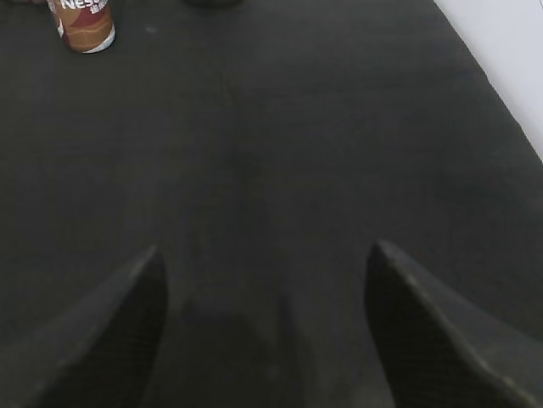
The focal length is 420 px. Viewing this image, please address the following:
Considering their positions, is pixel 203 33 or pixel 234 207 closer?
pixel 234 207

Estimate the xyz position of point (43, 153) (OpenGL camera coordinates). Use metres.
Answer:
(-0.183, 0.028, -0.335)

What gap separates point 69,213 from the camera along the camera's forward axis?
30.3 cm

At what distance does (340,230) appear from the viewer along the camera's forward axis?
307mm

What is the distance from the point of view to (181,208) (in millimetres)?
311

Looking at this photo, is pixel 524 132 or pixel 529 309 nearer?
pixel 529 309

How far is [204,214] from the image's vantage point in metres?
0.309

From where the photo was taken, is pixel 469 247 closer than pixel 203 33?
Yes

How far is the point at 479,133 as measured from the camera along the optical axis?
373 mm

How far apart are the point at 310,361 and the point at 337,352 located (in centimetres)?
1.7

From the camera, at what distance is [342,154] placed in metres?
0.351

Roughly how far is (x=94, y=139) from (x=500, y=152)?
1.125 ft

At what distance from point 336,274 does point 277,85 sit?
0.649 feet

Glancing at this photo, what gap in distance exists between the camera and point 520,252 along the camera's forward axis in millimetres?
303

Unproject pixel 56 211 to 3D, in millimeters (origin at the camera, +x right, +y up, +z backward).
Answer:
(-157, -16, -303)

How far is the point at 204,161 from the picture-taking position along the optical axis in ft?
1.112

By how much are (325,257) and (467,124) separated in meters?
0.196

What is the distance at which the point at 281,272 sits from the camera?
0.285 meters

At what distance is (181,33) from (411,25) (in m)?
0.255

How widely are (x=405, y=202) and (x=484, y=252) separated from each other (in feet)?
0.211

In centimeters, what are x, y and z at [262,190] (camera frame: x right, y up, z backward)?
(-0.8, -0.2, -32.4)
